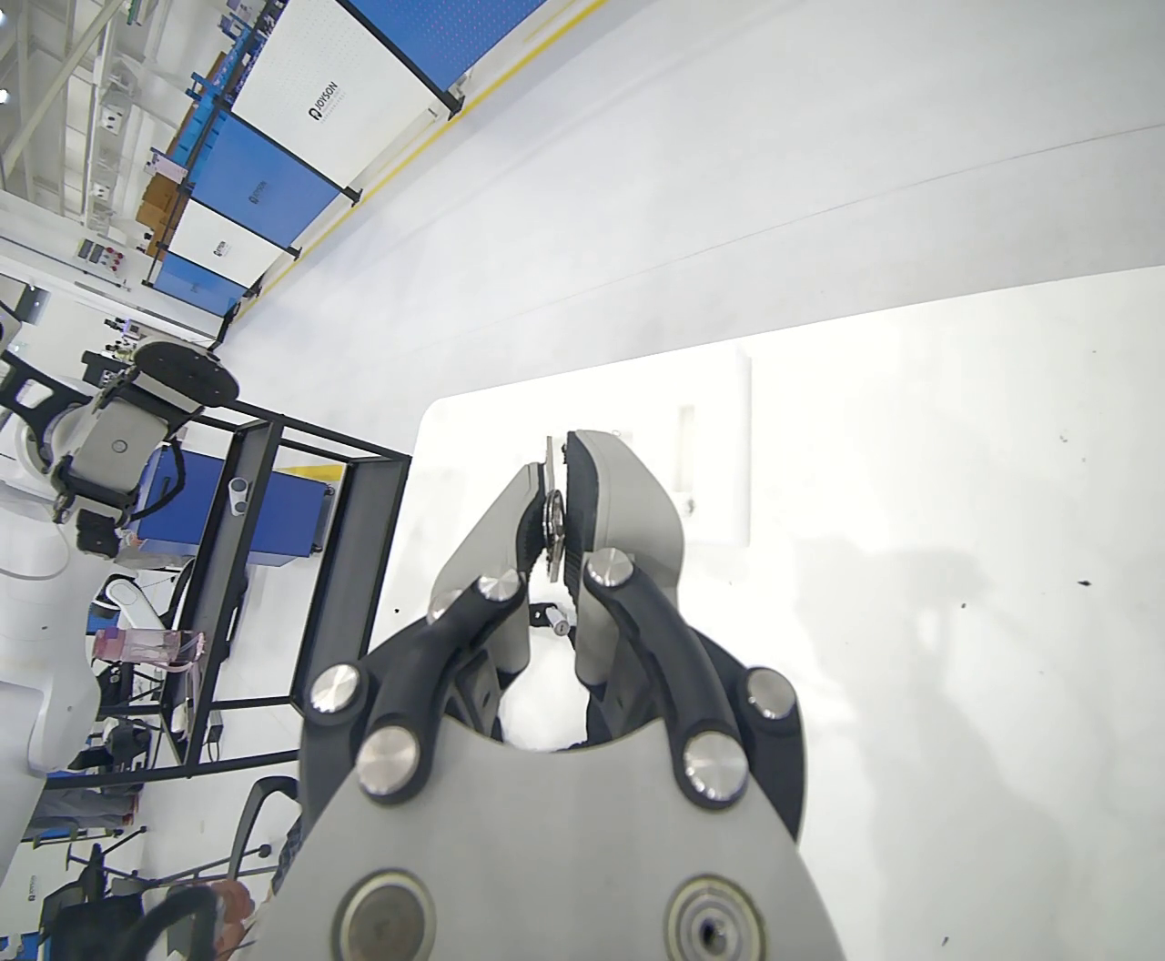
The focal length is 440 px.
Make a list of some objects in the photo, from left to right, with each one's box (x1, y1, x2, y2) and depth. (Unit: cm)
1. black metal frame: [46, 401, 410, 790]; 117.9 cm
2. brown cardboard box: [142, 175, 178, 210]; 328.4 cm
3. blue partition panel: [153, 253, 246, 317]; 426.9 cm
4. white partition panel: [168, 201, 282, 287]; 370.4 cm
5. blue partition panel: [193, 115, 339, 248]; 312.9 cm
6. white partition panel: [233, 0, 435, 186]; 242.4 cm
7. blue partition panel: [350, 0, 543, 90]; 212.7 cm

